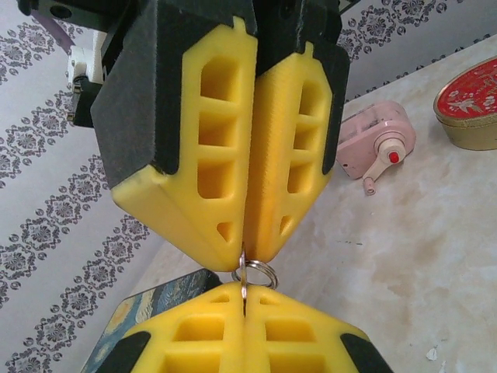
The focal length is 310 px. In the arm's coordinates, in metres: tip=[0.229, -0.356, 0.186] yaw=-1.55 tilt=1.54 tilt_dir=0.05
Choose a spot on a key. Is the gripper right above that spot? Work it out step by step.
Key: pixel (245, 287)
Where the gripper would land: (246, 300)
Gap right in the picture: about 0.006 m
Gap up in the picture: about -0.005 m (as if seen from straight overhead; perspective puts the point's pixel above the landing spot)
Picture right, in the arm's axes = (cos(yaw), sin(yaw)) = (cos(-1.55), sin(-1.55)) = (0.021, -1.000)
Picture up, in the arm's axes = (-sin(yaw), cos(yaw)) = (1.000, 0.021)
Move = gap right * picture right + gap up * picture up = 0.006 * (0.021, -1.000) + (-0.005) * (1.000, 0.021) = (-0.005, -0.006) m
New position = tip + move = (0.229, -0.356) + (-0.005, -0.006) = (0.224, -0.362) m
Distance to move = sqrt((-0.005)^2 + (-0.006)^2) = 0.008 m
Lined up (within 0.02 m)? 0.008 < 0.02, so yes
